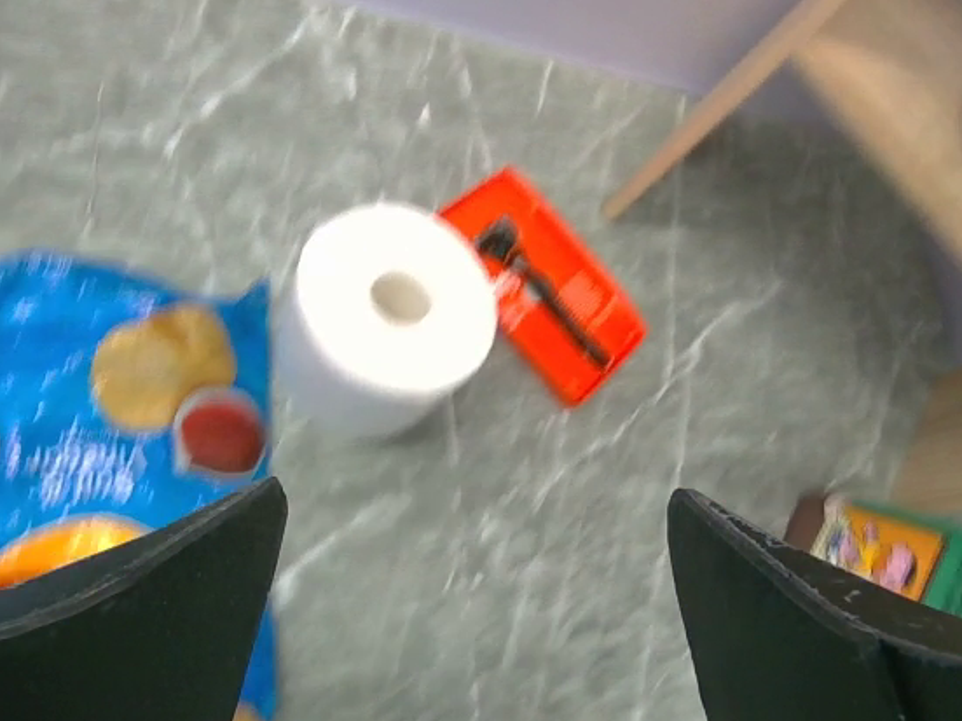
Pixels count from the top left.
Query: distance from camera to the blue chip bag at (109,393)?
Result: It's about 35.1 cm away.
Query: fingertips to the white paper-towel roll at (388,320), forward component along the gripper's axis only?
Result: 18.9 cm from the fingertips.
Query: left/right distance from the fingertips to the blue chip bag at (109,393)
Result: Roughly 19.9 cm left for the blue chip bag at (109,393).
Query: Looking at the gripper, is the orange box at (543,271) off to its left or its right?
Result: From what I can see, right.
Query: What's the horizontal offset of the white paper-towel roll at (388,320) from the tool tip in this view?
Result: Maybe 5.6 cm left.
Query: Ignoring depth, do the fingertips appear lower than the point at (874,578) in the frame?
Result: No.
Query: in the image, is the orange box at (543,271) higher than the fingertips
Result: Yes.
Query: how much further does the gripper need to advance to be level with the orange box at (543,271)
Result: About 34.2 cm.
